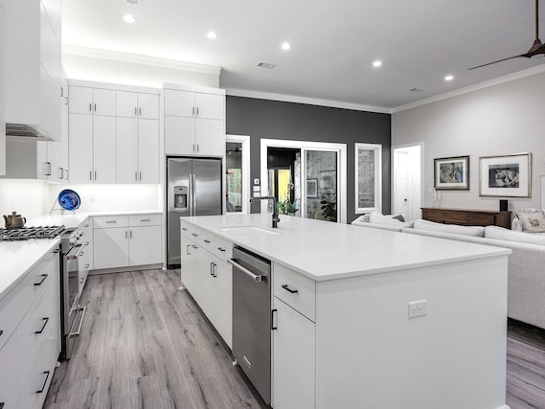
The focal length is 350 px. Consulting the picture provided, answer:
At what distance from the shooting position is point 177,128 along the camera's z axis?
17.0 ft

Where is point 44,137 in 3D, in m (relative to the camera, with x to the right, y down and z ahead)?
(-1.82, -0.53, 2.73)

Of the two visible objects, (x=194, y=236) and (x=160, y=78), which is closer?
(x=194, y=236)

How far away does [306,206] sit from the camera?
763cm

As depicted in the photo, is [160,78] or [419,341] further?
[160,78]

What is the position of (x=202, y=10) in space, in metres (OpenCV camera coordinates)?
(-0.76, -2.12, 3.76)

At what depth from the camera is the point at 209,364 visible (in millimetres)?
2373

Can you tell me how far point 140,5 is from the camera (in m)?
3.65

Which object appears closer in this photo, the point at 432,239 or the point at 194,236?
the point at 432,239

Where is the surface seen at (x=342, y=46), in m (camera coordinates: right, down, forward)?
(0.96, -2.16, 4.76)

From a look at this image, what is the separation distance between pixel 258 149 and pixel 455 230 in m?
4.26

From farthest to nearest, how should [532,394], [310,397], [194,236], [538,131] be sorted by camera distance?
[538,131]
[194,236]
[532,394]
[310,397]

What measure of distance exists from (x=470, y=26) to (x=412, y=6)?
0.98 meters

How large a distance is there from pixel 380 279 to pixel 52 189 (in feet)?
16.3

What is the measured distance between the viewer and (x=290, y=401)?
1534 millimetres

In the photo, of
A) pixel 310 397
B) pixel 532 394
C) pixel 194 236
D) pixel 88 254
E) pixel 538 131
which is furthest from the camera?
pixel 538 131

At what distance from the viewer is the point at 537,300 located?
269 cm

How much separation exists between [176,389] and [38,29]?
247 cm

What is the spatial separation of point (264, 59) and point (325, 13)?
1491 mm

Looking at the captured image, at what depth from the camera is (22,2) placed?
216 centimetres

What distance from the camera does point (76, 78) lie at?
488 cm

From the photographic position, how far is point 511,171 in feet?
19.4

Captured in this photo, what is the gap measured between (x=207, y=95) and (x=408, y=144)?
4.71m
